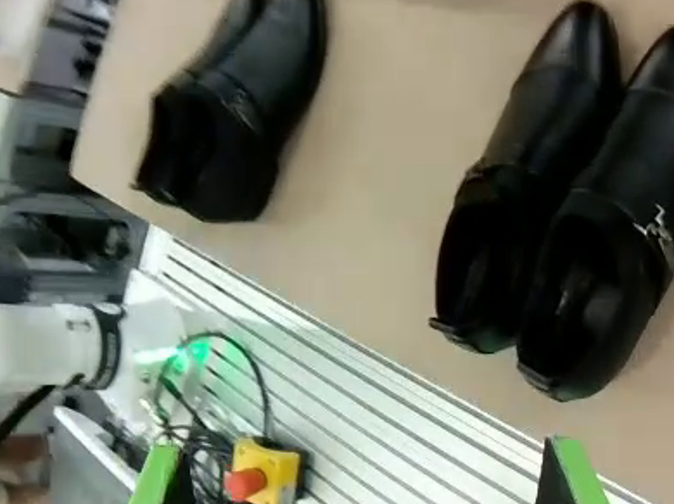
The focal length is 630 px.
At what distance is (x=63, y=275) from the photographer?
207.6 centimetres

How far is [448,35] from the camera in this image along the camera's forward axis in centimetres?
52.8

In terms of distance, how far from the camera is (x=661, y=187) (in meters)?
0.35

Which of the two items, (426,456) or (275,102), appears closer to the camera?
(275,102)

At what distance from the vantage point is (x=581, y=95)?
40.0cm

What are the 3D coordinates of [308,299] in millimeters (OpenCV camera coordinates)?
(-28, 46, 606)

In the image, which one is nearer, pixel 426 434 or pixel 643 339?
pixel 643 339

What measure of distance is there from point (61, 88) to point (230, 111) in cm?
140.5

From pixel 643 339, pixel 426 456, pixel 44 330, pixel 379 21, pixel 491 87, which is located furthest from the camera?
pixel 44 330

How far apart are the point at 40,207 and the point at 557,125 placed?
1.71 meters

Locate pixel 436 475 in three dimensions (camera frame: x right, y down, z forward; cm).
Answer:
(10.9, 24.5, 65.3)

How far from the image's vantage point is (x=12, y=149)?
1631mm

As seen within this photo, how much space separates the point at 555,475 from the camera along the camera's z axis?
0.13 meters

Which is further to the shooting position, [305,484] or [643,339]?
[305,484]

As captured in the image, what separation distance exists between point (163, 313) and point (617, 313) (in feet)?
2.33

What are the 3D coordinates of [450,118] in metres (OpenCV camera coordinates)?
(0.096, -0.114, 0.521)

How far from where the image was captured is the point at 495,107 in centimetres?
49.5

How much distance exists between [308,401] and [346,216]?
29.4 cm

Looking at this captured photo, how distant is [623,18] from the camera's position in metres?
0.43

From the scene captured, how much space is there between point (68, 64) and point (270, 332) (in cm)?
135.3

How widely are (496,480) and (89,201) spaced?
169.3cm

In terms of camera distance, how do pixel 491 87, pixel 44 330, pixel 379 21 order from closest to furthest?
1. pixel 491 87
2. pixel 379 21
3. pixel 44 330

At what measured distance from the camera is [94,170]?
0.90 m
